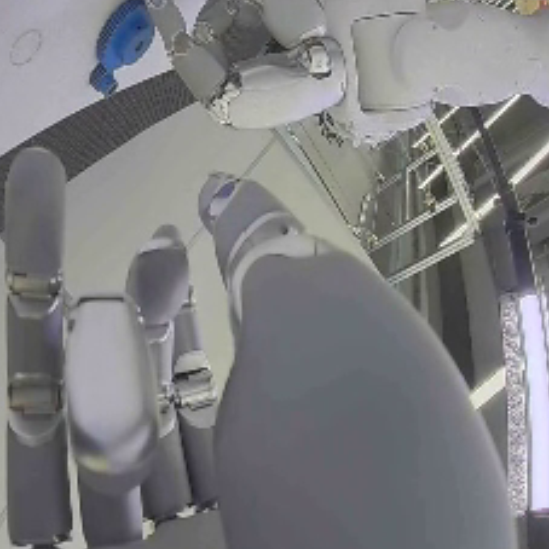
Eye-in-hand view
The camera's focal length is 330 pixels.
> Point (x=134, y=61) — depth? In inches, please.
~9.9 inches
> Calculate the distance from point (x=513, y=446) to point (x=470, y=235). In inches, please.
~36.8 inches
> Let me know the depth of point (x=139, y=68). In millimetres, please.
~323 millimetres
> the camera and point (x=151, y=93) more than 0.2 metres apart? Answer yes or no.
yes
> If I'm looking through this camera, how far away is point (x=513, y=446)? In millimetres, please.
~531 millimetres
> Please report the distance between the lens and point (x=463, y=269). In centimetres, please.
~261.7 centimetres
